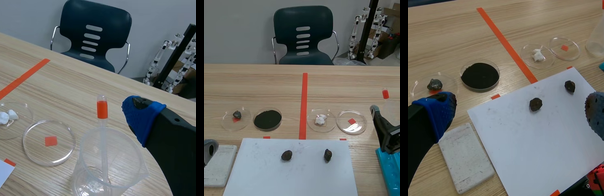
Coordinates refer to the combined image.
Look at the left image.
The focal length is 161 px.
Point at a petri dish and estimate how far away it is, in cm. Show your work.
Position in the image: (49, 141)
Endpoints: (23, 143), (75, 143)
Size in the image = 75 − 23 = 52 px
Physical size ≈ 9.2 cm
Depth = focal length × physical size / size in the image = 161 × 9.2 / 52 = 28.5 cm
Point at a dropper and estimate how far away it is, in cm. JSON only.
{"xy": [102, 136], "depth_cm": 20.7}
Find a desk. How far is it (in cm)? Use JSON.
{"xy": [65, 81], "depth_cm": 43.1}
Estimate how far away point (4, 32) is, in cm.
113.6
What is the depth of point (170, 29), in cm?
143.5
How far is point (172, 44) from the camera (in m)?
1.450
